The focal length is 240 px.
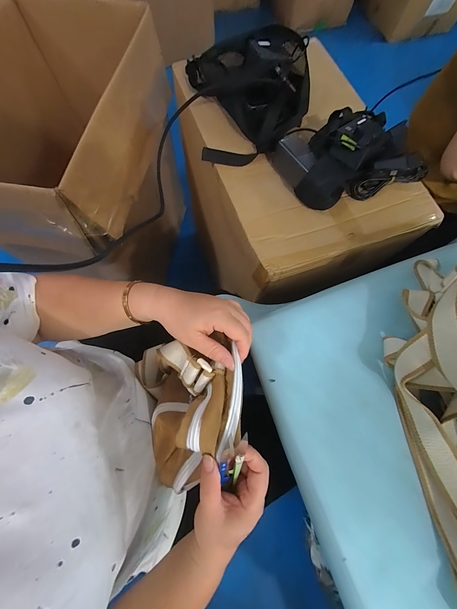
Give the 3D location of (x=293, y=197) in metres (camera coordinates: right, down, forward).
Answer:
(0.136, -0.223, 0.507)

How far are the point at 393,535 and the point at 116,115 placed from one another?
2.855ft

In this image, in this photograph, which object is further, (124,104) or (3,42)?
(3,42)

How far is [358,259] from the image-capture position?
20.40 inches

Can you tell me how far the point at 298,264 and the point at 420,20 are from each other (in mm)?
2430

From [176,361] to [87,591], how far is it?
196 mm

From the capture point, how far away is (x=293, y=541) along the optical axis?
35.68 inches

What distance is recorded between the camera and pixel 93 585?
18.8cm

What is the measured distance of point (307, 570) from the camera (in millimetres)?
825

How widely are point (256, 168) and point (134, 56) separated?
443mm

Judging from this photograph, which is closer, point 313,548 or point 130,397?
point 130,397

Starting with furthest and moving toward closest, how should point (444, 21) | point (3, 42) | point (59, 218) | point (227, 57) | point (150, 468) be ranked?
point (444, 21)
point (3, 42)
point (227, 57)
point (59, 218)
point (150, 468)

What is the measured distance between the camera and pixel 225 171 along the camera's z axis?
51.0cm

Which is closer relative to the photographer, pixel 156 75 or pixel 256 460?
pixel 256 460

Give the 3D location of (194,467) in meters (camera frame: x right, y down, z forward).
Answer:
(-0.040, 0.191, 0.284)

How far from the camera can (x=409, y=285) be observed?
1.250 feet

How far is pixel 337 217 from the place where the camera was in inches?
19.31

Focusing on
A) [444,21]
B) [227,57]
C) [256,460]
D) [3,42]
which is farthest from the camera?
[444,21]

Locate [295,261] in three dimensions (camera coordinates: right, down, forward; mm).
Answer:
(122, -78, 444)

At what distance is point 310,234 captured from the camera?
18.44 inches

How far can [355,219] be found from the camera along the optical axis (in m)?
0.492

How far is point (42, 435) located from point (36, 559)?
80mm

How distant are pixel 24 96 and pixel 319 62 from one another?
42.20 inches
